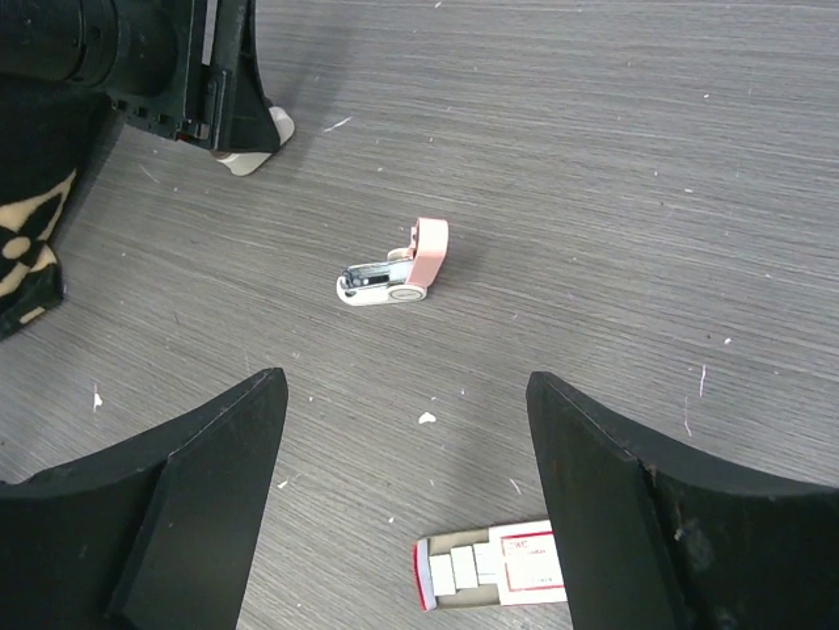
The separation between the fingertips and the box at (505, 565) measures 166 mm.
The distance from the camera to the pink stapler comes out to 324 mm.
Measured left/right from the fingertips, the pink stapler sits 4 mm left.
